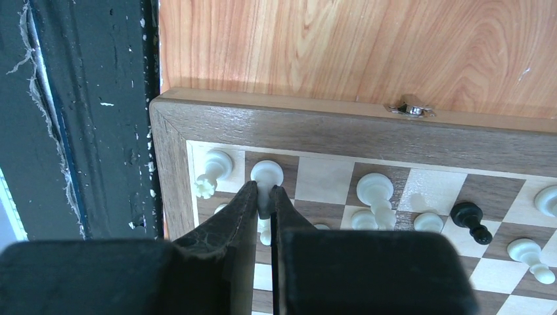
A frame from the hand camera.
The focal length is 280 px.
Estimate, in the real 3D scene, the distance from the surface at x=452, y=273 to the surface at x=125, y=205.
A. 36.1cm
B. 23.7cm

B

Quick one: depth of the surface at x=452, y=273?
A. 5.5cm
B. 3.1cm

B

Could you estimate how far the surface at x=337, y=153 is from the camera?
A. 126.3cm
B. 62.6cm
C. 15.4cm
D. 31.0cm

C

What's the depth to the surface at x=204, y=18?
A. 15.0cm
B. 27.1cm
C. 8.4cm

A

Am I right that the surface at x=316, y=42 is closer to the camera than the surface at x=125, y=205, or not?
A. No
B. Yes

B

Say how far the surface at x=232, y=146 is from the surface at x=204, y=18.
A. 12.7cm
B. 7.1cm
C. 22.7cm

B

